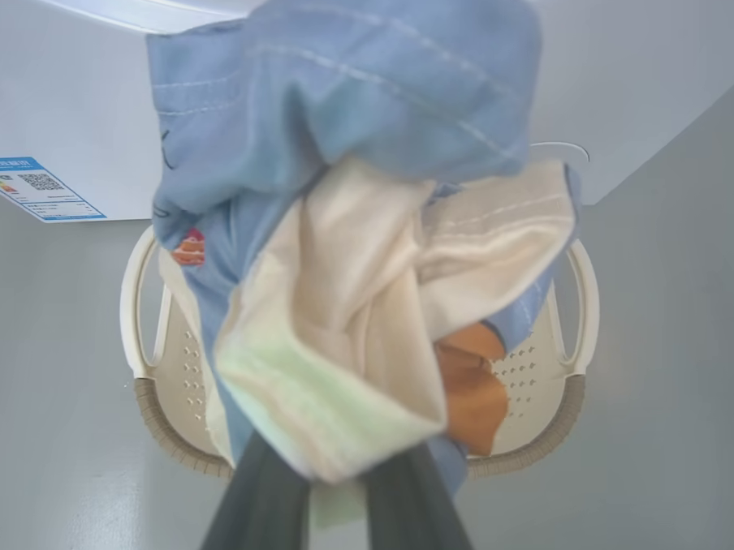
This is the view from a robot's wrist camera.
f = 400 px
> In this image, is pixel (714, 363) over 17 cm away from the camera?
yes
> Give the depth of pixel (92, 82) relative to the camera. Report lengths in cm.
21.1 cm
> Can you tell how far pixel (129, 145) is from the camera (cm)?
26.9 cm
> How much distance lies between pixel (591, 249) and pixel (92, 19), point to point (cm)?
43.7 cm
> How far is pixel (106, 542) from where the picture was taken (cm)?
31.6 cm
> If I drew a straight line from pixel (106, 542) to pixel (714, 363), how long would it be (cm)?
55.9 cm
